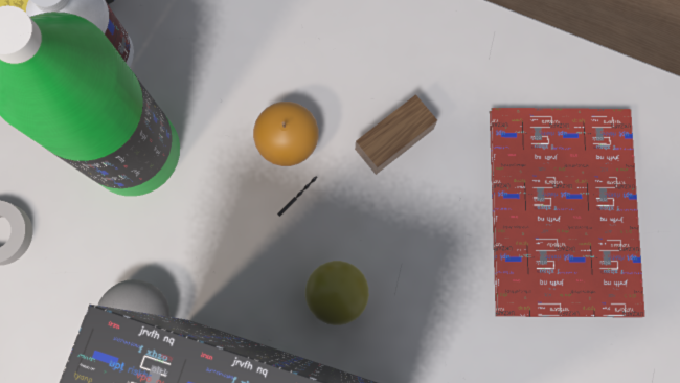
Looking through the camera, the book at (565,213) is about 77.1 centimetres away.
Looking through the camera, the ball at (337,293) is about 71.3 centimetres away.
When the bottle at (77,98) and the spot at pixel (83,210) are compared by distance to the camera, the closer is the bottle at (77,98).
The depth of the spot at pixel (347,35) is 81.4 centimetres.
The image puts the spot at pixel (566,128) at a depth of 78.5 centimetres.
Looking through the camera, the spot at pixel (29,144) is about 79.4 centimetres away.
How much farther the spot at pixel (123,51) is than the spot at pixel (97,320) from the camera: 32.1 centimetres.
